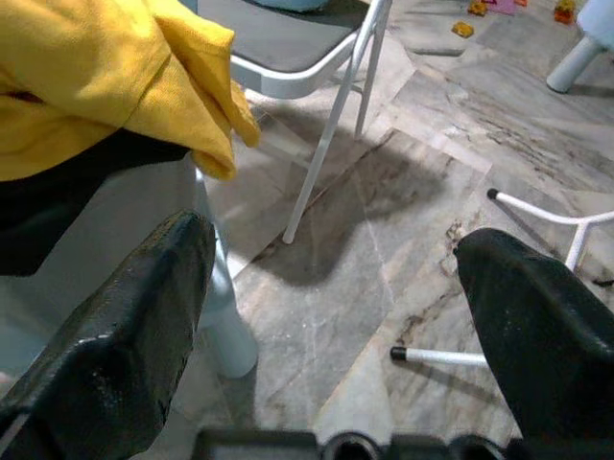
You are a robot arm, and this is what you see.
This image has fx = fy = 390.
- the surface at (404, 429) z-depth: 70.0 centimeters.
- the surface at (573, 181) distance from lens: 109.3 centimeters.
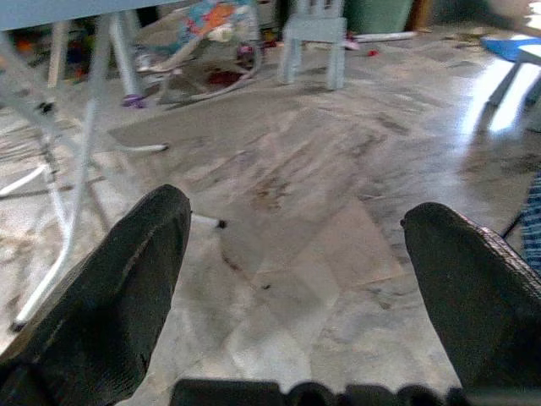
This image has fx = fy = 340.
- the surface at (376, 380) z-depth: 77.3 centimeters.
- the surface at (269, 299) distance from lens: 90.2 centimeters.
